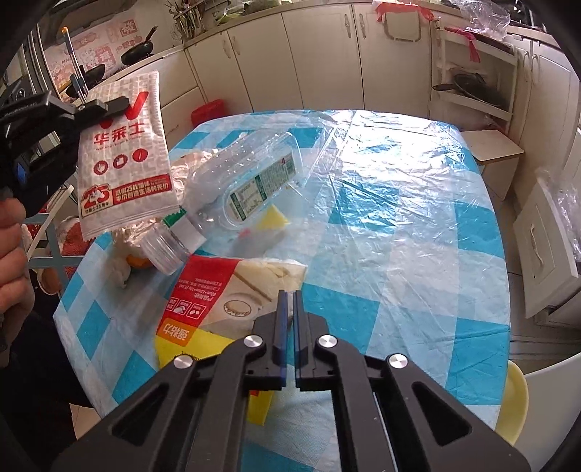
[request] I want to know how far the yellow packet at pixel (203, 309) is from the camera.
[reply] ~14.5 cm.
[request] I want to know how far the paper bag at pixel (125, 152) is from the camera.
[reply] ~10.8 cm.
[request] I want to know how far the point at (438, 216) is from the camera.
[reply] ~16.1 cm.
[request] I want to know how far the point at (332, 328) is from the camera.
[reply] ~13.1 cm.
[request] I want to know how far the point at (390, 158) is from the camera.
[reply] ~21.8 cm.
